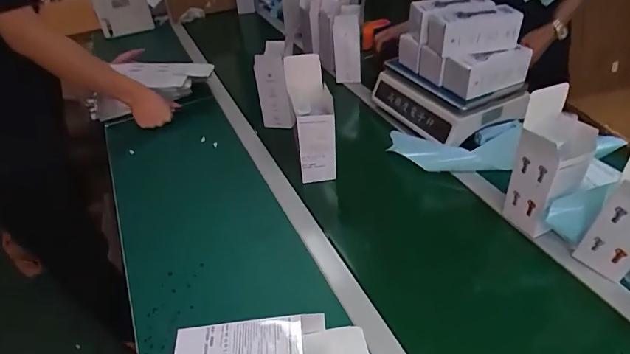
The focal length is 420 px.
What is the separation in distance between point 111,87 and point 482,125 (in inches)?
33.26

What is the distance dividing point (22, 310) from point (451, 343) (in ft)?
5.819

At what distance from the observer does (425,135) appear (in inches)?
36.20

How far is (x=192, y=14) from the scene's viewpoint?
167.9cm

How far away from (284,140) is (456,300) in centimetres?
55.6

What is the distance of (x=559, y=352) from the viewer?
2.519 feet

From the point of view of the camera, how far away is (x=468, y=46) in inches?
32.56

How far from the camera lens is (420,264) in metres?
0.977

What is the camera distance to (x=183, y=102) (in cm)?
111.0

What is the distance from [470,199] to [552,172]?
33.4 centimetres

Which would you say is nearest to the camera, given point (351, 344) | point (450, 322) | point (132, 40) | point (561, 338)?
point (351, 344)

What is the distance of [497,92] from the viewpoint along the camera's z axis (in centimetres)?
87.2

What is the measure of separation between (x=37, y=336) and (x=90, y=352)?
23.0cm

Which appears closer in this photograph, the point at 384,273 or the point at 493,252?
the point at 493,252

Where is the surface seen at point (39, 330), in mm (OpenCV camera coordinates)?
(-1192, 665, 1799)

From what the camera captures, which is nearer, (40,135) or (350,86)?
(350,86)

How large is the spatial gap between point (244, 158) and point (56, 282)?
4.270 feet

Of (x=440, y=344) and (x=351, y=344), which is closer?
(x=351, y=344)

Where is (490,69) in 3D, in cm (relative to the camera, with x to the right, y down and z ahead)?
(35.8, -21.8, 84.6)

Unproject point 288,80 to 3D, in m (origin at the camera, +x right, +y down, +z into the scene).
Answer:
(-0.051, -0.186, 0.803)

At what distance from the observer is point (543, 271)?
0.756 metres

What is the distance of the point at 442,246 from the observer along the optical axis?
0.952 m

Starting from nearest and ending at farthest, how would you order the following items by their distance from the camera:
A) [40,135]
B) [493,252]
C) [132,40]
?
[493,252] → [40,135] → [132,40]
